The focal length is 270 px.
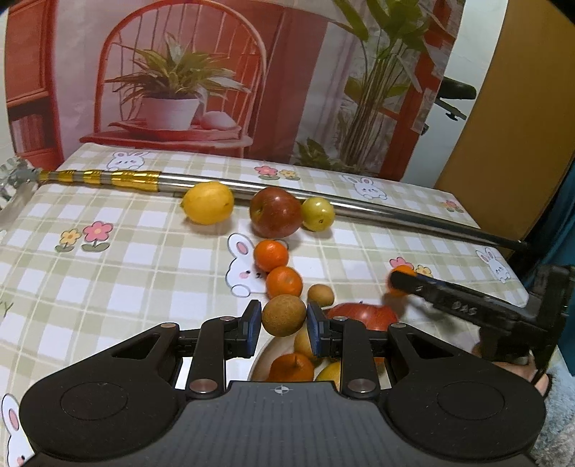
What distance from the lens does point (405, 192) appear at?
548 mm

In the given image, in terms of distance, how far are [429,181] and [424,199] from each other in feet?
2.038

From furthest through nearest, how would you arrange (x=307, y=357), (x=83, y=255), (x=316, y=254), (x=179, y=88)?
(x=179, y=88), (x=316, y=254), (x=83, y=255), (x=307, y=357)

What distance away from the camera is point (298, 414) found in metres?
0.051

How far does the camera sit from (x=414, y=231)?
1.412 feet

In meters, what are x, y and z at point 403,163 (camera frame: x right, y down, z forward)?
(0.395, -0.255, 0.781)

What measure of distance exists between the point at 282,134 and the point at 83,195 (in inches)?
20.01

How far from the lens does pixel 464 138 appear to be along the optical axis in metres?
0.558

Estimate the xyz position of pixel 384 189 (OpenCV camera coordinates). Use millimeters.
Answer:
(218, -113, 531)

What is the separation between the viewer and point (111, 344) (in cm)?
19.0

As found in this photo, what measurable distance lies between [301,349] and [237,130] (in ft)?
1.911

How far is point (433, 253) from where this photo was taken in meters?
0.398

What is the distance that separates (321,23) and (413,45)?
269mm

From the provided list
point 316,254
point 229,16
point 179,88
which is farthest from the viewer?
point 179,88

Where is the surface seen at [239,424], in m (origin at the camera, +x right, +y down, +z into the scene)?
(-0.009, 0.039, 0.047)

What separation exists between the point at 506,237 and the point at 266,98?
72.6 centimetres

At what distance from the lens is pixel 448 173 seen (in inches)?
24.95

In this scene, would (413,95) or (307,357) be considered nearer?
(307,357)

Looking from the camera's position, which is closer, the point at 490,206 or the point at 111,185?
the point at 111,185

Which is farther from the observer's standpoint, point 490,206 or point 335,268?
point 490,206

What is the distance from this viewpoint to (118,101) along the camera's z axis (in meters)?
0.497

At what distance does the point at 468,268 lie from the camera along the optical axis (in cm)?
39.1

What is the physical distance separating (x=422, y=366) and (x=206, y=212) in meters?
0.281
